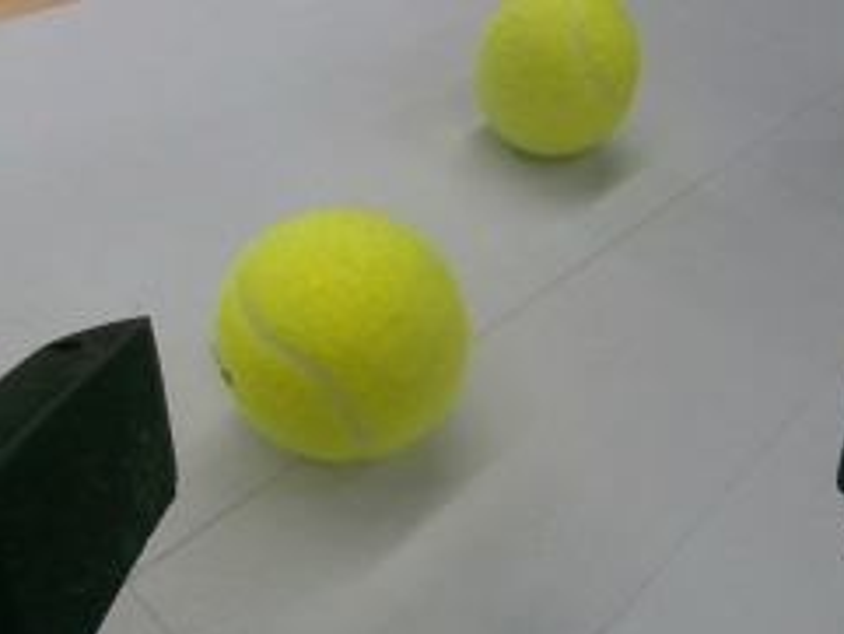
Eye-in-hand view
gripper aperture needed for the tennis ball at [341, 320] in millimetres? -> 62mm
